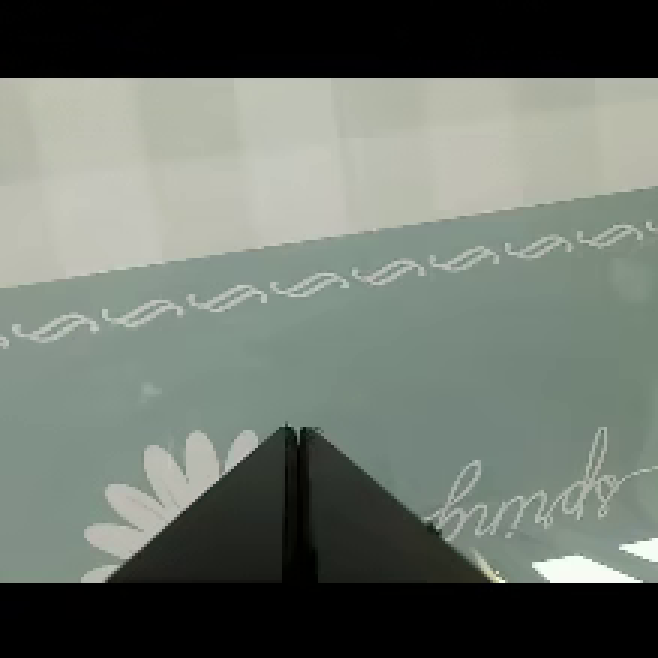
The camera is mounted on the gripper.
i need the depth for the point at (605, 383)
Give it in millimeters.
about 340 mm

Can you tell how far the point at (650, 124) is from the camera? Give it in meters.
about 0.330 m

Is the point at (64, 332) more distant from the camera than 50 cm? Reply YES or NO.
NO

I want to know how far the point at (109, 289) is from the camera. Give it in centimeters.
about 28.9 cm

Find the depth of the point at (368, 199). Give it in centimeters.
about 30.7 cm

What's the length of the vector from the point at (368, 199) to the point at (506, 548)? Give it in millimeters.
about 174 mm

